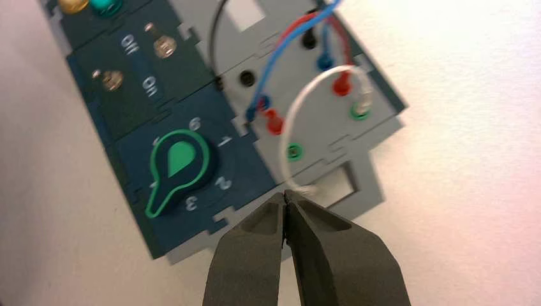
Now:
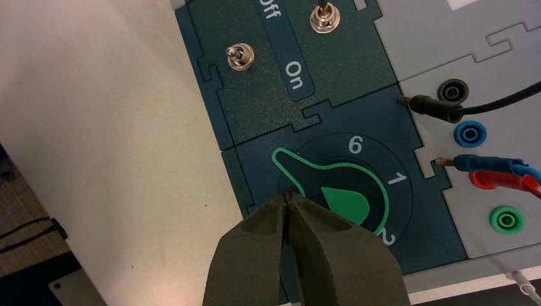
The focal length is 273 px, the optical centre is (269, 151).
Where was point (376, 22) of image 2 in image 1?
[196, 45]
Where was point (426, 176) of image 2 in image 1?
[241, 135]
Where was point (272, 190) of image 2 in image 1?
[142, 169]
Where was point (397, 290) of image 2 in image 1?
on the gripper
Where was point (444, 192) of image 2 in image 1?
[254, 143]
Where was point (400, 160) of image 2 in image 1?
[224, 128]
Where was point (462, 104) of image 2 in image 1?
[254, 85]
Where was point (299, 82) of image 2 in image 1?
[153, 90]
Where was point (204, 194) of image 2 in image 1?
[113, 202]
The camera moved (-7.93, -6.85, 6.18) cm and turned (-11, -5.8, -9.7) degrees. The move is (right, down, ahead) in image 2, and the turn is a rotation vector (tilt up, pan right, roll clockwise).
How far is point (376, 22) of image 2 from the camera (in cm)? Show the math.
In image 1: (196, 45)
Lens distortion: small
Without the rotation = (196, 45) rotated by (11, 5.8, 9.7) degrees = (244, -28)
Parallax in x = 244 - 376 = -132 px
Pixels from centre = 244 - 269 = -25 px
Depth = (focal length * move right - pixels from centre * move ahead) / parallax = (273 * (-7.93) - (-25) * 6.18) / (-132) = (-2164.89 - (-154.5)) / (-132) = -2010.39 / (-132) = 15.2 cm
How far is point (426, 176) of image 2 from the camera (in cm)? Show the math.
In image 1: (241, 135)
Lens distortion: small
Without the rotation = (241, 135) rotated by (11, 5.8, 9.7) degrees = (276, 79)
Parallax in x = 276 - 426 = -150 px
Pixels from centre = 276 - 269 = 7 px
Depth = (focal length * move right - pixels from centre * move ahead) / parallax = (273 * (-7.93) - 7 * 6.18) / (-150) = (-2164.89 - 43.26) / (-150) = -2208.15 / (-150) = 14.7 cm
